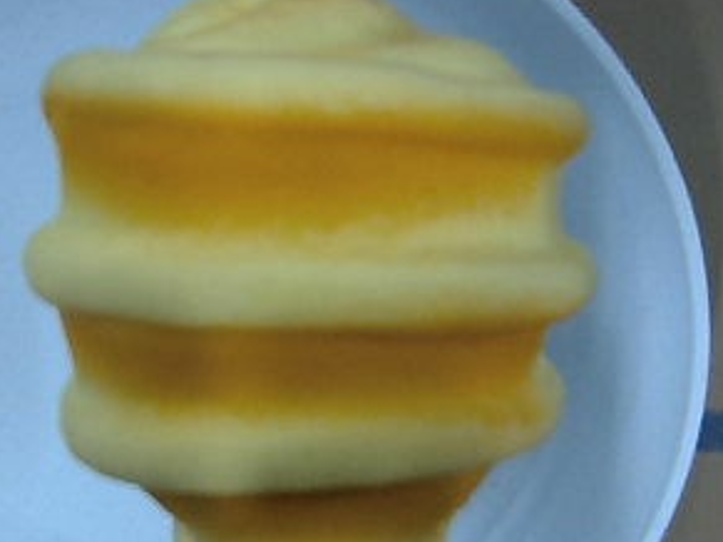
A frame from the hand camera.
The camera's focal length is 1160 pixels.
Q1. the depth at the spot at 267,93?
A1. That's 10.4cm.

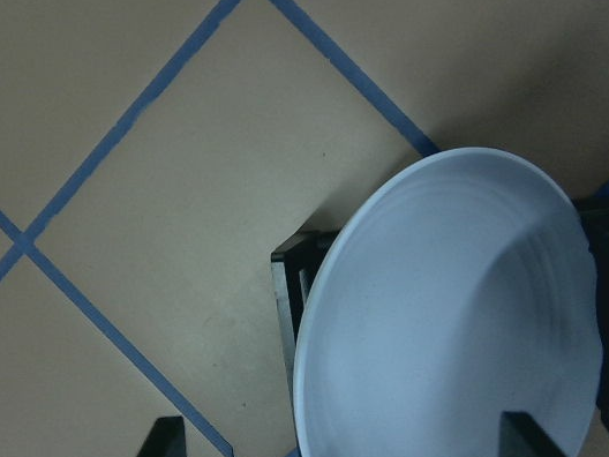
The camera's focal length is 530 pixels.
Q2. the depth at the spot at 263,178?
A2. That's 33.8cm.

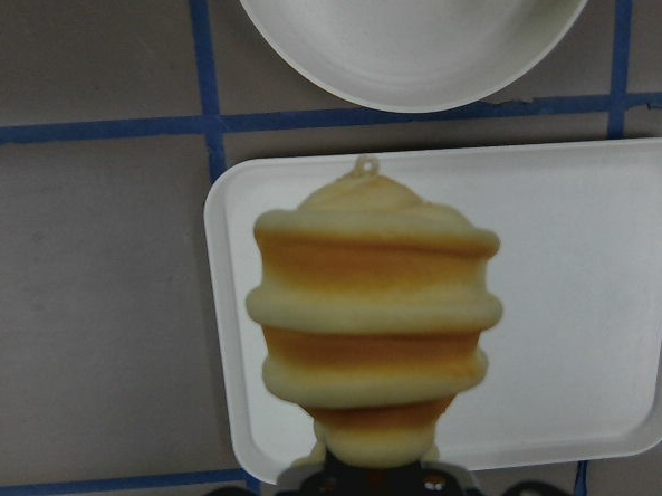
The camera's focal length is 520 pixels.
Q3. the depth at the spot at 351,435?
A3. That's 11.4cm.

